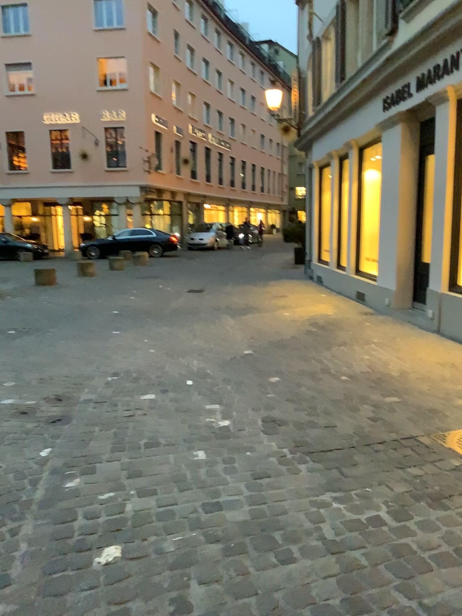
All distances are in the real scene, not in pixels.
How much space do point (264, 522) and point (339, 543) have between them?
34 centimetres

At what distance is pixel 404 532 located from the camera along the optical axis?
212 cm

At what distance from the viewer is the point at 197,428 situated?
10.9 feet

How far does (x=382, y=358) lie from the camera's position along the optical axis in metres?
4.75

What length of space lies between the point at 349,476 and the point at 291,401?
3.85 feet

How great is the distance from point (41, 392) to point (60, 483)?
163cm

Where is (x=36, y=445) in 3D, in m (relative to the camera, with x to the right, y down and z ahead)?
(-1.18, 0.88, 3.11)

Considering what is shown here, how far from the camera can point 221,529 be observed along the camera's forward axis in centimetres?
219

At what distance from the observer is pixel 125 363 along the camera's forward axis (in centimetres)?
491

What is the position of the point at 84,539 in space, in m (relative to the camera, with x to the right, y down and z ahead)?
(-0.62, 1.01, 2.15)

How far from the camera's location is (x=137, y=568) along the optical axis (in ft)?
6.46

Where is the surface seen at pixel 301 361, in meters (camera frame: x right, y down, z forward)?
(0.67, 0.56, 4.81)

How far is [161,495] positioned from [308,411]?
1396 millimetres

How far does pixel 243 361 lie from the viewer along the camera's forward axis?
4.93 metres

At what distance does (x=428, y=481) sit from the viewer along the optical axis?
2.52 meters

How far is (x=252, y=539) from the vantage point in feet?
6.95

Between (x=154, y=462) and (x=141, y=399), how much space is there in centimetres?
110
